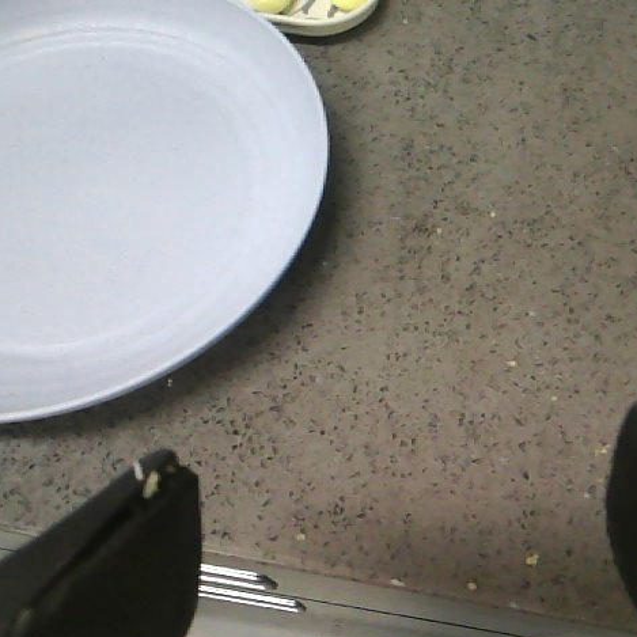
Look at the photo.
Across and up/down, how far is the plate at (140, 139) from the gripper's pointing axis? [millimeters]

118 mm to the left / 36 mm up.

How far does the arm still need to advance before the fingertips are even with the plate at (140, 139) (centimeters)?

22.1 cm.

